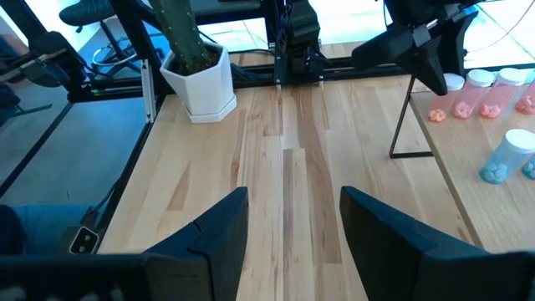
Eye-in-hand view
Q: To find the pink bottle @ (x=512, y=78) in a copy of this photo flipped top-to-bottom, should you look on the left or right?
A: Right.
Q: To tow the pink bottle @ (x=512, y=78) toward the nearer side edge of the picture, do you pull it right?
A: Yes.
